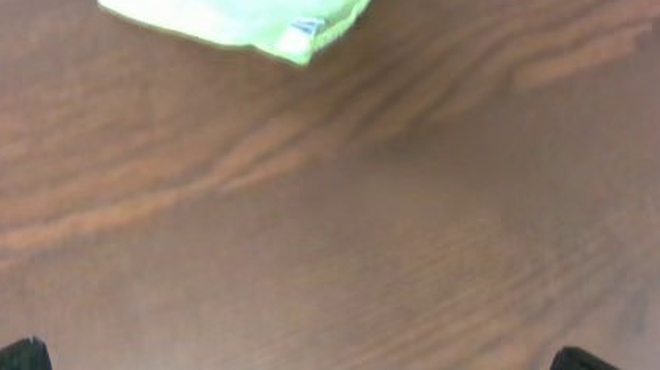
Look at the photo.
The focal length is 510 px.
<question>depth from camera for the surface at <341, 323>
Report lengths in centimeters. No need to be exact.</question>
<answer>~33 cm</answer>
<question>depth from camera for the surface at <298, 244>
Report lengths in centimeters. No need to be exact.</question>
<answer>~34 cm</answer>
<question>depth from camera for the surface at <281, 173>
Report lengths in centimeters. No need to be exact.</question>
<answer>~36 cm</answer>
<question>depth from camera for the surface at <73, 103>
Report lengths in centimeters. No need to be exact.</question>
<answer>~37 cm</answer>
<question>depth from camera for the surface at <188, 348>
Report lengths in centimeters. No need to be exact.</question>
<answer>~32 cm</answer>
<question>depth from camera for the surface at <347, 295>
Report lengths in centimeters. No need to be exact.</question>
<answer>~33 cm</answer>
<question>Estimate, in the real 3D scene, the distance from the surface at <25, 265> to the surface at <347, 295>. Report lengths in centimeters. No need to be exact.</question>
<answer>~22 cm</answer>
